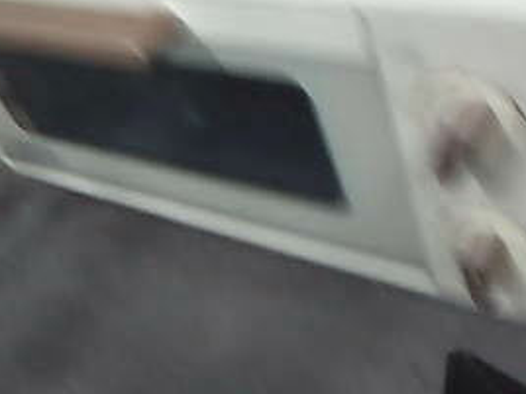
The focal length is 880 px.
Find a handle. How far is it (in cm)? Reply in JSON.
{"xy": [114, 38], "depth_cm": 34.1}
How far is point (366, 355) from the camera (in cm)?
42.4
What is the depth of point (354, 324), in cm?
43.8
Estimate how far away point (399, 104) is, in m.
0.312
